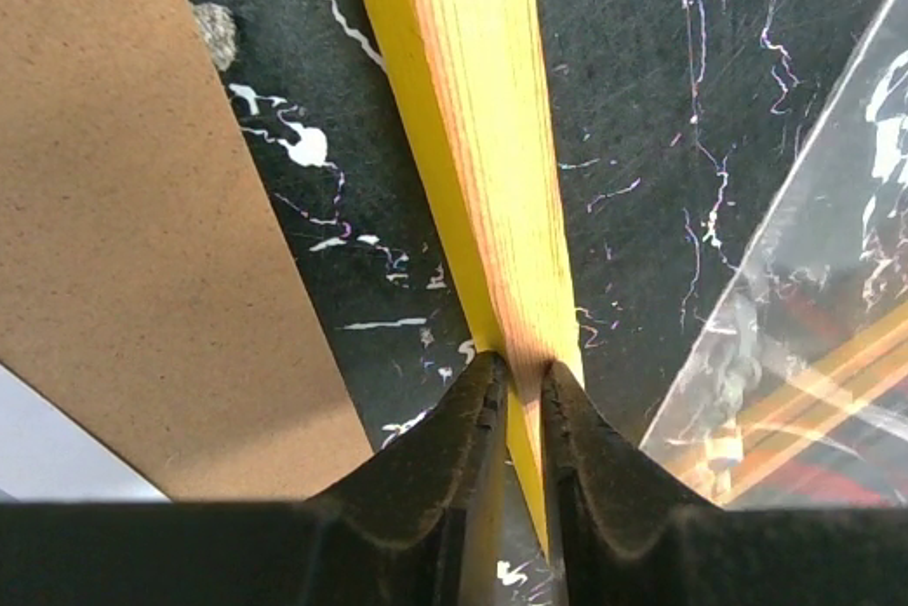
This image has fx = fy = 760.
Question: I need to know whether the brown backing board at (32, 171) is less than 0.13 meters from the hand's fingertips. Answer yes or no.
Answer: Yes

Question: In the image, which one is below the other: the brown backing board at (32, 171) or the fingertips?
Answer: The fingertips

